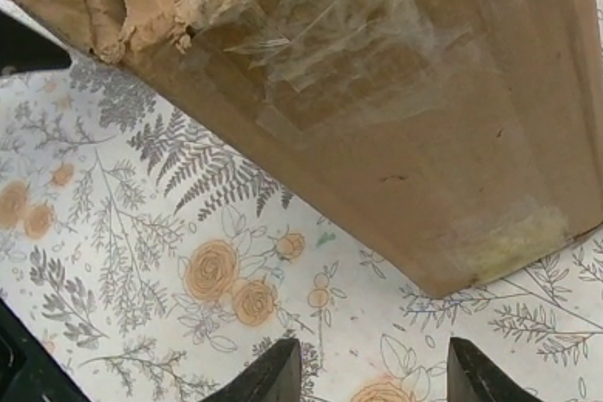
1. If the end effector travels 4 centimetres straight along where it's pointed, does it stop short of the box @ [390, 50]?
Yes.
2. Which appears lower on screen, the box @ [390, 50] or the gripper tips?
The gripper tips.
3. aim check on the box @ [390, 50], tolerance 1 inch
No.
